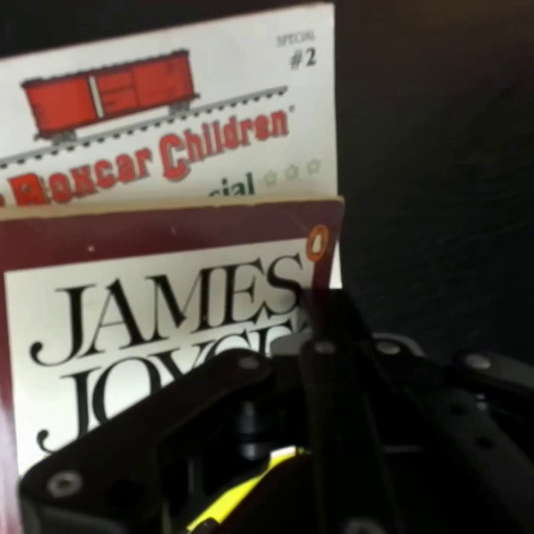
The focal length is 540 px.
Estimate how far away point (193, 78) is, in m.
0.145
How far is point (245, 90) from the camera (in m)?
0.153
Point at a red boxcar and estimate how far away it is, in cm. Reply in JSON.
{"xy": [81, 99], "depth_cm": 13.2}
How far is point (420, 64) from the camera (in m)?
0.206
